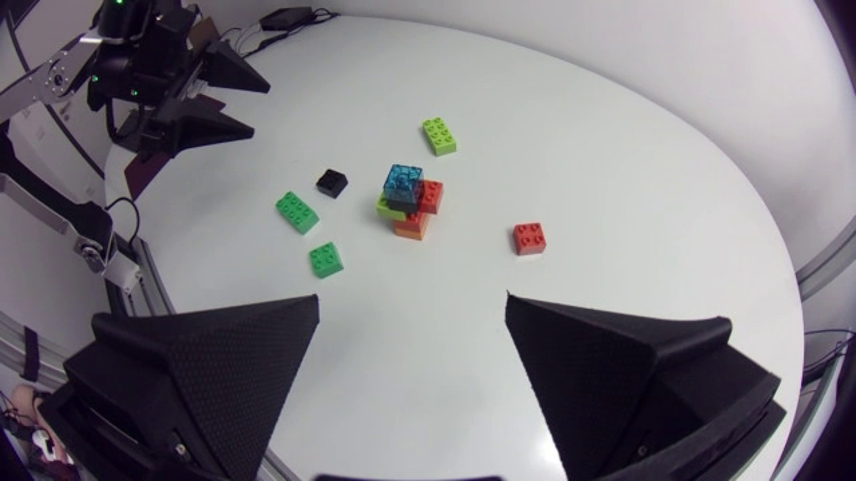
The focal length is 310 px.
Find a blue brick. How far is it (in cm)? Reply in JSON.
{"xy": [405, 175], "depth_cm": 29.4}
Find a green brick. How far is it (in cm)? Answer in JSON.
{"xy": [296, 211], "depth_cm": 38.3}
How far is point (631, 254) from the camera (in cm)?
31.9
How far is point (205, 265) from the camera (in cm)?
37.9
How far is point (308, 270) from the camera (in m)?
0.36
